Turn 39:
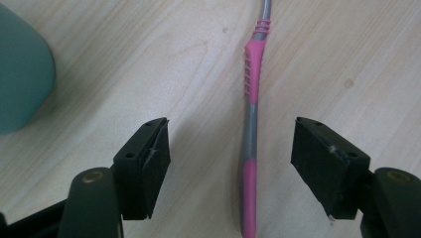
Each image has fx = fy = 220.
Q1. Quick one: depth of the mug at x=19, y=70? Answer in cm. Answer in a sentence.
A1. The photo places the mug at x=19, y=70 at a depth of 9.9 cm.

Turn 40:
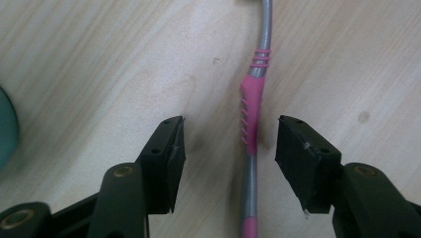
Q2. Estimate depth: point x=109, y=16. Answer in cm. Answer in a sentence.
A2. Relative to the camera, point x=109, y=16 sits at a depth of 10.6 cm.

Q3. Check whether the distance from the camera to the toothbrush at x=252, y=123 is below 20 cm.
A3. Yes.

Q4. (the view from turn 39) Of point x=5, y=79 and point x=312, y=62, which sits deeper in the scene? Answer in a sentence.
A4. Of point x=5, y=79 and point x=312, y=62, the one farther from the camera is point x=312, y=62.

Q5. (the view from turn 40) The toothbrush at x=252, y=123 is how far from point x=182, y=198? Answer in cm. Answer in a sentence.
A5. A string stretched from point x=182, y=198 to the toothbrush at x=252, y=123 would measure 5.4 cm.

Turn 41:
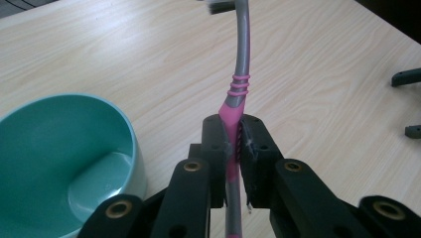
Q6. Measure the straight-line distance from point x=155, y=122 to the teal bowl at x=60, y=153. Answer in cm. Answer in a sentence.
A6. From point x=155, y=122 to the teal bowl at x=60, y=153 it is 9.6 cm.

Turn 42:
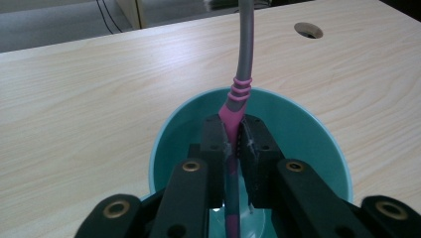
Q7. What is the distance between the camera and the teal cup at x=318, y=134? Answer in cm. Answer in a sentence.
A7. The teal cup at x=318, y=134 appears at a camera distance of 11.1 cm.

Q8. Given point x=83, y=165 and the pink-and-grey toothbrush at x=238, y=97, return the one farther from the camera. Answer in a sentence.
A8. Seen from the camera, of point x=83, y=165 and the pink-and-grey toothbrush at x=238, y=97 the further one is point x=83, y=165.

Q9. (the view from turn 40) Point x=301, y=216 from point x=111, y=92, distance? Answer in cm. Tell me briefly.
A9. From point x=301, y=216 to point x=111, y=92 it is 12.1 cm.

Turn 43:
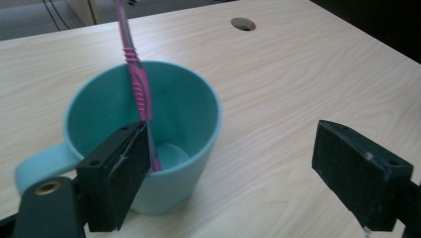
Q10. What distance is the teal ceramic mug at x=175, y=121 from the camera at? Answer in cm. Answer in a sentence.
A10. Looking through the camera, the teal ceramic mug at x=175, y=121 is about 19.5 cm away.

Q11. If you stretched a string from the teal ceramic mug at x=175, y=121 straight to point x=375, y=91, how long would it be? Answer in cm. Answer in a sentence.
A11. Measured in 3D, the distance from the teal ceramic mug at x=175, y=121 to point x=375, y=91 is 33.1 cm.

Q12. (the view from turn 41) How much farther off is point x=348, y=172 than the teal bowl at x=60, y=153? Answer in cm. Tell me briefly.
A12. Depth-wise, point x=348, y=172 exceeds the teal bowl at x=60, y=153 by 7.4 cm.

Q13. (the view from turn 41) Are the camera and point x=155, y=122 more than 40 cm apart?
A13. No.

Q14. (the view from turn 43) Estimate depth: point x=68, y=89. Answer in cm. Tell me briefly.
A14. Point x=68, y=89 has a depth from the camera of 25.3 cm.

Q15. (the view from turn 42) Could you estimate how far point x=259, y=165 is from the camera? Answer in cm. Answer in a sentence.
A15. Relative to the camera, point x=259, y=165 sits at a depth of 7.6 cm.

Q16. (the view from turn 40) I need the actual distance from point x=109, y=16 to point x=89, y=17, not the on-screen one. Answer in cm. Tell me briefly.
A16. Straight-line distance, point x=109, y=16 to point x=89, y=17: 1.0 cm.

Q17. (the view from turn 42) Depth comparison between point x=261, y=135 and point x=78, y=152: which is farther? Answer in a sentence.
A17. Comparing point x=261, y=135 with point x=78, y=152, the object at greater depth is point x=78, y=152.

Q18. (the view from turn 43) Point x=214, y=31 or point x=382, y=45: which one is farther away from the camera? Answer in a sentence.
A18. Ranking point x=214, y=31 and point x=382, y=45 by depth, the farther comes out as point x=382, y=45.

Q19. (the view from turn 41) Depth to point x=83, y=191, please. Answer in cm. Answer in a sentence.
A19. As far as I can tell, point x=83, y=191 is 20.2 cm from the camera.

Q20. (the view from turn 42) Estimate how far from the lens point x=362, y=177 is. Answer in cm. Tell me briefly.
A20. The distance from the camera to point x=362, y=177 is 20.6 cm.

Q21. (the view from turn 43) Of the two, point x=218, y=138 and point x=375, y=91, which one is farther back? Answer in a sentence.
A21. Measured from the camera, the farther of point x=218, y=138 and point x=375, y=91 is point x=375, y=91.

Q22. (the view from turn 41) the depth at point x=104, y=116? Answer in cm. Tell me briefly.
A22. Point x=104, y=116 appears at a camera distance of 16.0 cm.

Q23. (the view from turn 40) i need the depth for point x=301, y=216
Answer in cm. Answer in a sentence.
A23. From where the picture was taken, point x=301, y=216 is about 11.9 cm away.

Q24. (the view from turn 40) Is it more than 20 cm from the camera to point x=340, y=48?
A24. No.

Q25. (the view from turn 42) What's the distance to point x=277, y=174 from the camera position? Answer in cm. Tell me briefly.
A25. The depth at point x=277, y=174 is 7.1 cm.

